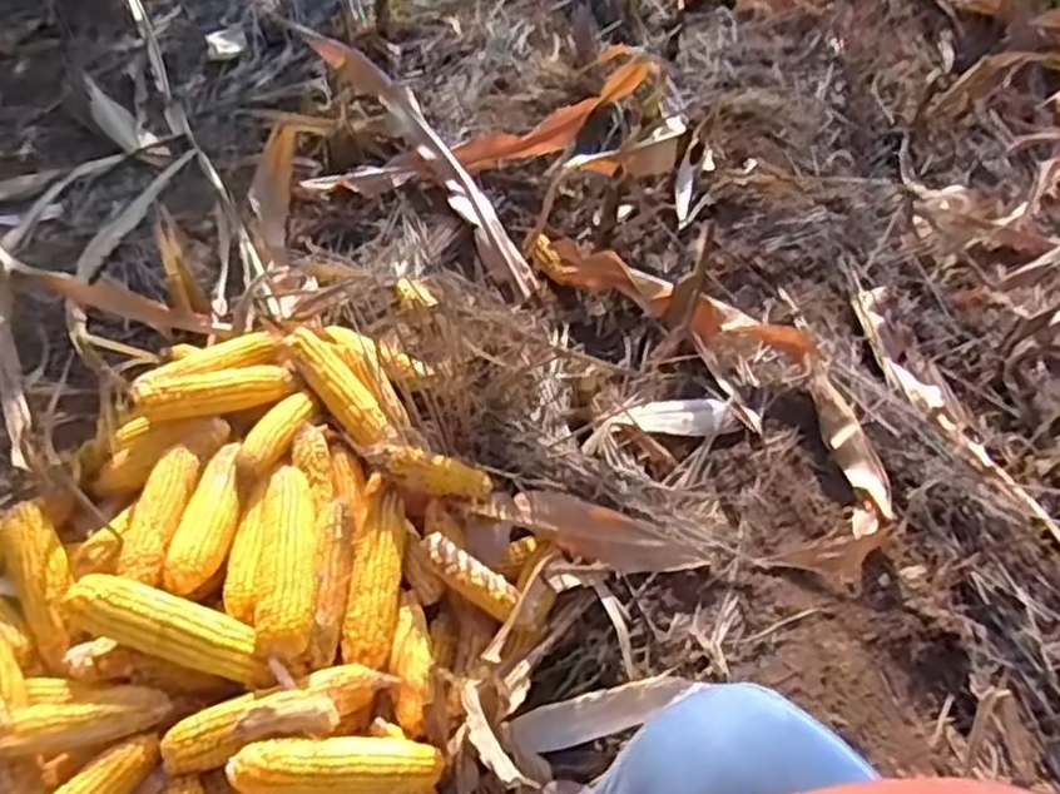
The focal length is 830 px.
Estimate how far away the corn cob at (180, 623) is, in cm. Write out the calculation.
Edges: (62, 597), (268, 670)
Actual size ~ 20.8 cm
Size in the image = sqrt((268 - 62)**2 + (670 - 597)**2) = 219 px
Depth = focal length * actual size / size in the image = 830 * 20.8 / 219 = 78.8 cm
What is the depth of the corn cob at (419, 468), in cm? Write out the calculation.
Edges: (362, 454), (491, 492)
Actual size ~ 15.7 cm
Size in the image = sqrt((491 - 362)**2 + (492 - 454)**2) = 134 px
Depth = focal length * actual size / size in the image = 830 * 15.7 / 134 = 97.2 cm
